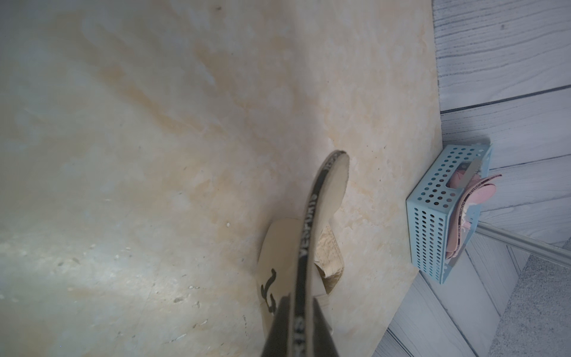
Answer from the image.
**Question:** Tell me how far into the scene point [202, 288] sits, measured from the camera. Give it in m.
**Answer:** 0.192 metres

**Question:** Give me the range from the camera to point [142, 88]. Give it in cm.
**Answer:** 12.5 centimetres

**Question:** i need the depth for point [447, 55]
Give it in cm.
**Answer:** 32.8 centimetres

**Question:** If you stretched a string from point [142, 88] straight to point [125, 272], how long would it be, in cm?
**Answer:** 12.3 centimetres

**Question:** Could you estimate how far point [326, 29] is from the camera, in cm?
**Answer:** 19.2 centimetres

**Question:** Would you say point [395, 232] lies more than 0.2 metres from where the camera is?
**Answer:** Yep

